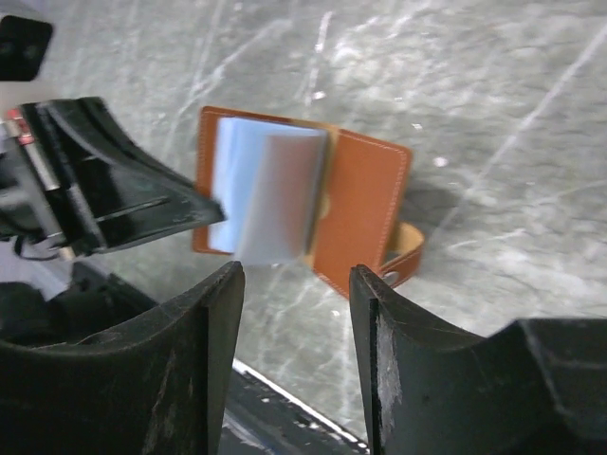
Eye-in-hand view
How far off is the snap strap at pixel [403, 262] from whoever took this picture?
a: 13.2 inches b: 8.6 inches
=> b
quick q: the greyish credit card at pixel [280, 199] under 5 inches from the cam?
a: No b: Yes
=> a
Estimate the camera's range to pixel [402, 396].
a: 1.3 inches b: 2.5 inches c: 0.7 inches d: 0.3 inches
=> b
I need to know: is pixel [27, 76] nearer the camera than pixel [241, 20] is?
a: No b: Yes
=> b
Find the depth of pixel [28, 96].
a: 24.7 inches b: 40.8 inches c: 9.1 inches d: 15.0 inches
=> c
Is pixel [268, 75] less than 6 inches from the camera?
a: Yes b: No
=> b
